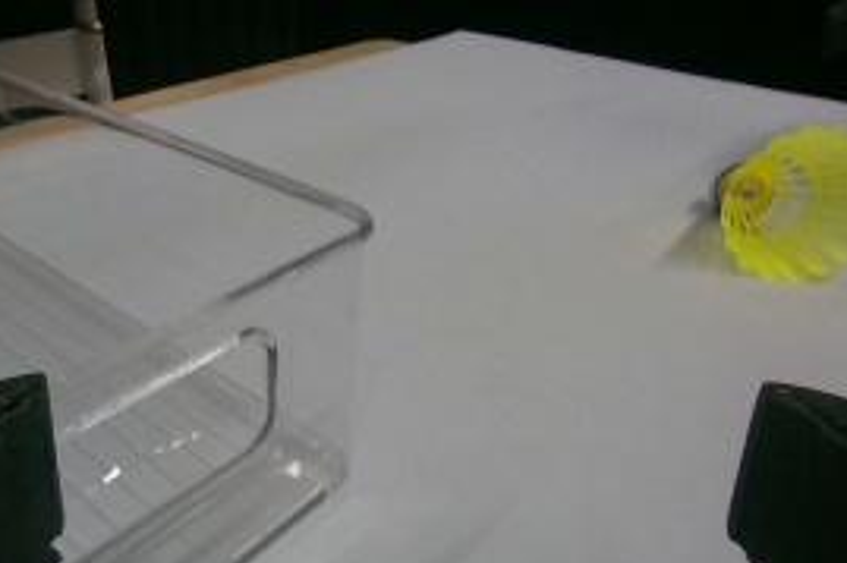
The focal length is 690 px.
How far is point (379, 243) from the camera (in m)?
0.316
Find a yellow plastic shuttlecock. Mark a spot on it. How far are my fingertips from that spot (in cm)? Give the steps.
Where the fingertips would meet: at (389, 423), depth ~ 11.4 cm
Yellow plastic shuttlecock: at (804, 196), depth ~ 29.8 cm
Forward = object depth - fingertip depth = 29.8 - 11.4 = 18.4 cm
Right of the fingertips ~ 19.8 cm
Down from the fingertips ~ -8.7 cm
Distance = sqrt(forward**2 + right**2 + down**2) = sqrt(18.4**2 + 19.8**2 + (-8.7)**2) = 28.4 cm
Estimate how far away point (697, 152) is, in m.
0.425
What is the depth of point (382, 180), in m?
0.372
